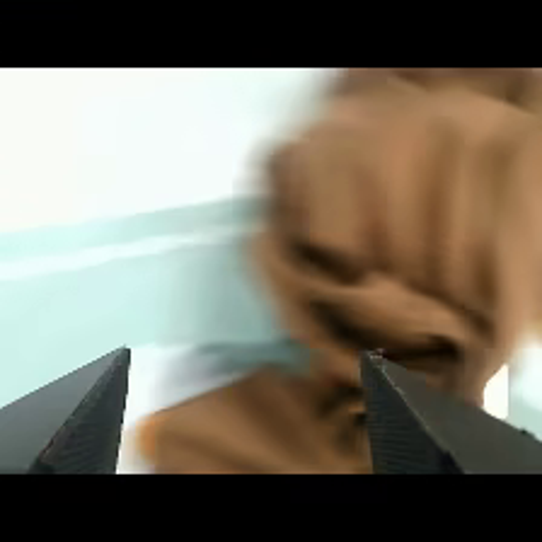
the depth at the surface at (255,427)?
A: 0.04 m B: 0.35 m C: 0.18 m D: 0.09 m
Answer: B: 0.35 m
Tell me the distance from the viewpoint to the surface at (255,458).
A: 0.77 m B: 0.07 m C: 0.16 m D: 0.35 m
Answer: D: 0.35 m
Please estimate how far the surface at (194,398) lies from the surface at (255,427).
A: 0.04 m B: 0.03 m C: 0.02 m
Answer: A: 0.04 m
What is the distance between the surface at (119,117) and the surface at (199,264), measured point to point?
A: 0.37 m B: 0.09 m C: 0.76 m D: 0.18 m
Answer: B: 0.09 m
